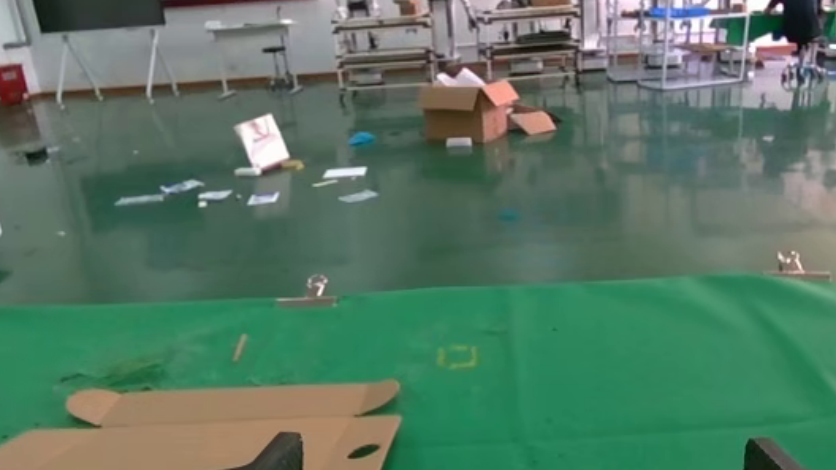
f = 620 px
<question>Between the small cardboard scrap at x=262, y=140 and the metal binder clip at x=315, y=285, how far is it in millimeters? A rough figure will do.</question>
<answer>Estimated: 3510 millimeters.</answer>
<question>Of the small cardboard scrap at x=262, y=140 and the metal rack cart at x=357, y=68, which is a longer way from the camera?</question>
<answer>The metal rack cart lies farther out.</answer>
